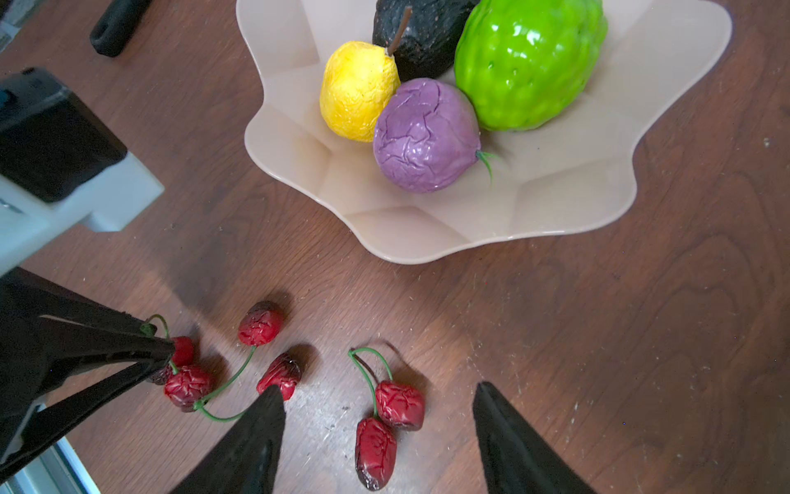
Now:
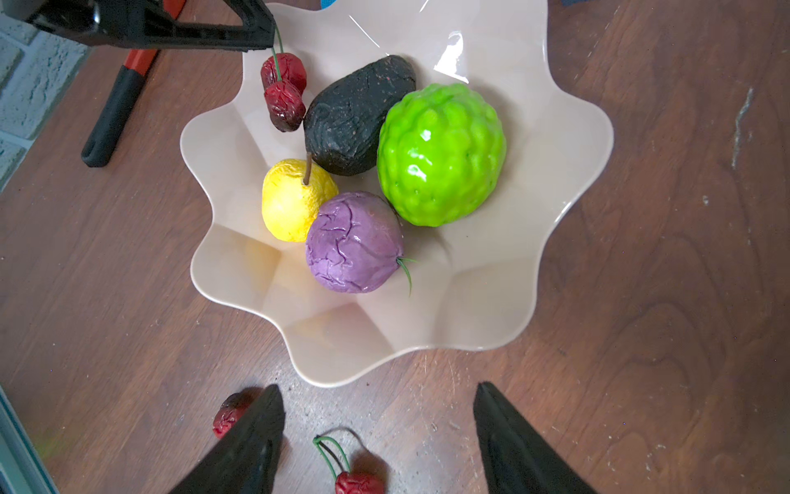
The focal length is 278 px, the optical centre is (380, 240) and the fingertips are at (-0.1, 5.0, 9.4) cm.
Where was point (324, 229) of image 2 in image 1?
[406, 105]
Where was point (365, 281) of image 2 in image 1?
[443, 169]
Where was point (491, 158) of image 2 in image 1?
[593, 49]
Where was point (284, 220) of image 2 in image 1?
[349, 105]
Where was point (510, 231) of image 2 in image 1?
[593, 137]
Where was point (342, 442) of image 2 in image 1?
[381, 354]
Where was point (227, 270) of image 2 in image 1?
[282, 150]
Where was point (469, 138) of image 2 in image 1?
[585, 10]
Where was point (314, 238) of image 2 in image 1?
[391, 117]
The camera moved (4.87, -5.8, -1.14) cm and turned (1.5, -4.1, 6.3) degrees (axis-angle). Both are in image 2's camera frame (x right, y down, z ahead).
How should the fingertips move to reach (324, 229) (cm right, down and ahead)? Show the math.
Match in image 1: (406, 105)
Lens distortion: small
Corrected for the turn = (406, 105) rotated by (-1.5, 4.1, -6.3) degrees = (411, 110)
Parallax in y = 110 - 229 = -119 px
Pixels from centre = 110 - 240 = -130 px
Depth = (focal length * move down - pixels from centre * move ahead) / parallax = (278 * (-5.8) - (-130) * (-1.14)) / (-119) = (-1612.4 - 148.2) / (-119) = -1760.6 / (-119) = 14.8 cm
Right of the camera = (x - centre x) * depth / focal length = (324 - 380) * 14.8 / 278 = -3.0 cm
Down from the camera = (y - centre y) * depth / focal length = (229 - 240) * 14.8 / 278 = -0.6 cm
Offset = (right, down, depth) - fingertips = (-3.0, -0.6, 14.8) - (-0.1, 5.0, 9.4) = (-2.9, -5.6, 5.4) cm
Would the fingertips close on that exact spot? no
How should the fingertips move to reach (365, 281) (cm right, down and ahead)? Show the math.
Match in image 1: (443, 169)
Lens distortion: small
Corrected for the turn = (443, 169) rotated by (-1.5, 4.1, -6.3) degrees = (456, 168)
Parallax in y = 168 - 281 = -113 px
Pixels from centre = 168 - 240 = -72 px
Depth = (focal length * move down - pixels from centre * move ahead) / parallax = (278 * (-5.8) - (-72) * (-1.14)) / (-113) = (-1612.4 - 82.08) / (-113) = -1694.48 / (-113) = 15.0 cm
Right of the camera = (x - centre x) * depth / focal length = (365 - 380) * 15.0 / 278 = -0.8 cm
Down from the camera = (y - centre y) * depth / focal length = (281 - 240) * 15.0 / 278 = 2.2 cm
Offset = (right, down, depth) - fingertips = (-0.8, 2.2, 15.0) - (-0.1, 5.0, 9.4) = (-0.7, -2.8, 5.6) cm
Would the fingertips close on that exact spot? no
